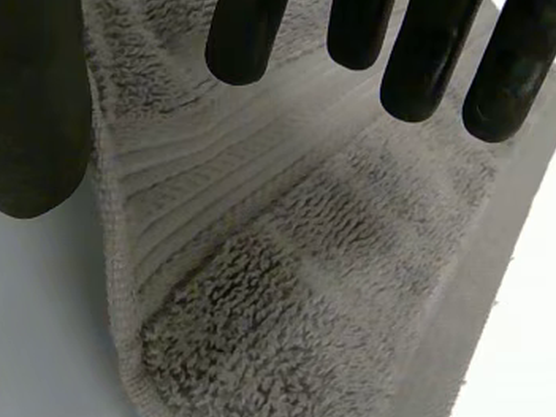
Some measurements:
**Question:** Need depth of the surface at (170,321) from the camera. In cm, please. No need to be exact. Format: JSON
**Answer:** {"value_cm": 14}

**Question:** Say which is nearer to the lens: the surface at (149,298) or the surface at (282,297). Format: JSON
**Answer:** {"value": "surface at (149,298)"}

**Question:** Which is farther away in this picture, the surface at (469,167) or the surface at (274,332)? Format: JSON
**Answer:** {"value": "surface at (469,167)"}

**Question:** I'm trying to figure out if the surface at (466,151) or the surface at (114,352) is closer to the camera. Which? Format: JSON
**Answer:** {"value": "surface at (114,352)"}

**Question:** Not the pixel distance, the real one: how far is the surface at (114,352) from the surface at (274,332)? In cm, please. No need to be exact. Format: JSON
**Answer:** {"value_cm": 4}

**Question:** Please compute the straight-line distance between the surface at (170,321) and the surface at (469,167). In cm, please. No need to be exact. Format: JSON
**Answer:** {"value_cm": 16}

